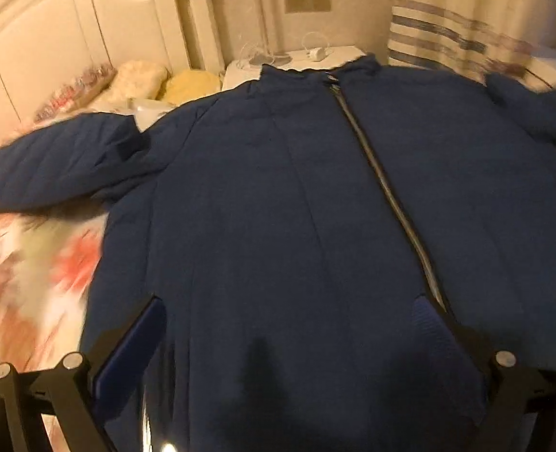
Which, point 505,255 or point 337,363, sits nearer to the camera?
point 337,363

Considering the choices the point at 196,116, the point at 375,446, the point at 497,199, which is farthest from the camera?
the point at 196,116

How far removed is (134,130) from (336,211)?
0.246 meters

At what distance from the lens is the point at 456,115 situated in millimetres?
312

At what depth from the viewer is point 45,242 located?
249mm

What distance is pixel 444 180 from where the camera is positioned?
0.246 m

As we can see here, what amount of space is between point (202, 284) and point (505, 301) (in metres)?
0.226

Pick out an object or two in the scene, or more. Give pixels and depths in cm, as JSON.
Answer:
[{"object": "navy puffer jacket", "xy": [291, 196], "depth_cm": 26.0}]

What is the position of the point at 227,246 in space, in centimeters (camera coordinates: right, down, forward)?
(-4.1, 1.7, 23.5)

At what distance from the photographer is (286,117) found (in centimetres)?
34.5

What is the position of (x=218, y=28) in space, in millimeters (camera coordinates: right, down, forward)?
(-234, -740, 925)

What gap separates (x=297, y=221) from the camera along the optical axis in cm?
24.0

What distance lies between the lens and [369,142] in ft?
0.967

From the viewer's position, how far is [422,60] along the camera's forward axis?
0.763 meters

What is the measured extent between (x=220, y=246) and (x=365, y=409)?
0.161 meters

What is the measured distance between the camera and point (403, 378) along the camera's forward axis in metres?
0.150

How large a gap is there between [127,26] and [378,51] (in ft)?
3.364

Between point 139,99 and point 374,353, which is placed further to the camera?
point 139,99
